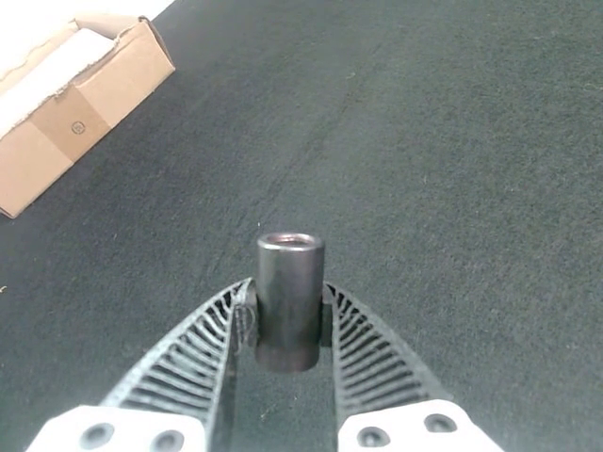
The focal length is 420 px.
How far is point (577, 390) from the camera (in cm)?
15.4
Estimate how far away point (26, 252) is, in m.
0.308
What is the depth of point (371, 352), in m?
0.098
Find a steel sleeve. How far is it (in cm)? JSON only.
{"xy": [290, 268], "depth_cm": 11.5}
